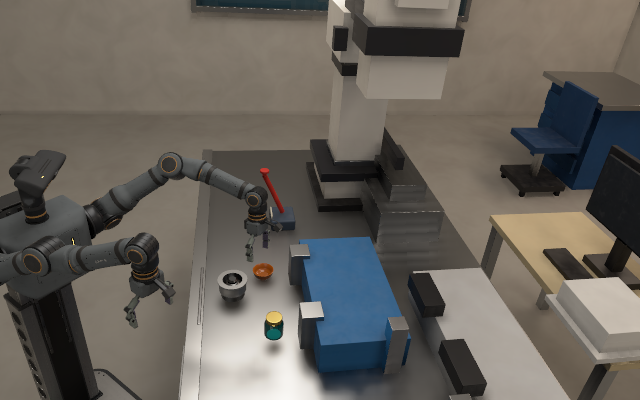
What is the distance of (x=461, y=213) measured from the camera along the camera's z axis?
4304 millimetres

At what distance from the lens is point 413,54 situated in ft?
5.859

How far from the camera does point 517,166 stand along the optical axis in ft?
16.062

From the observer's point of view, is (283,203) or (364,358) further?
(283,203)

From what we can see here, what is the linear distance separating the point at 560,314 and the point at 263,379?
1.362 m

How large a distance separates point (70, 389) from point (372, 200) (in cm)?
159.3

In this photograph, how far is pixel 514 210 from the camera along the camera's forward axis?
4405 mm

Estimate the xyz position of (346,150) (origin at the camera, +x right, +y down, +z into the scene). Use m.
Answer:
(0.139, -0.260, 2.588)

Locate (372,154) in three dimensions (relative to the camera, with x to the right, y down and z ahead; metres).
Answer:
(0.280, -0.242, 2.625)

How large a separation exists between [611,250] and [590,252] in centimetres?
21.1

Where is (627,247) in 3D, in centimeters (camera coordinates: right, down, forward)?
(147.8, 22.8, 237.0)

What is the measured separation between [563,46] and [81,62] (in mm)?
5609

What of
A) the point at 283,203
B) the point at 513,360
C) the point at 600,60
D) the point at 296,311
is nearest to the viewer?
the point at 513,360

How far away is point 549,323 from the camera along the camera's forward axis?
3220 mm

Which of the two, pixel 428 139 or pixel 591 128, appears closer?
pixel 591 128

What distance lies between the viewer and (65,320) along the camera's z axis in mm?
1959

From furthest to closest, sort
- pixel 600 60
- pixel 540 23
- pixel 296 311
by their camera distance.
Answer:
pixel 600 60 > pixel 540 23 > pixel 296 311

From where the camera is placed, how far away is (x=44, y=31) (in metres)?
5.054

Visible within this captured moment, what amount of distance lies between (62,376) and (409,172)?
1808 mm

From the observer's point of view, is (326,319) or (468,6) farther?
(468,6)

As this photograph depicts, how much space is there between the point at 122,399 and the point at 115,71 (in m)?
4.095

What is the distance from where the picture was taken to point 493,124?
613.2 centimetres

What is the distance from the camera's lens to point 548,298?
2.273 m
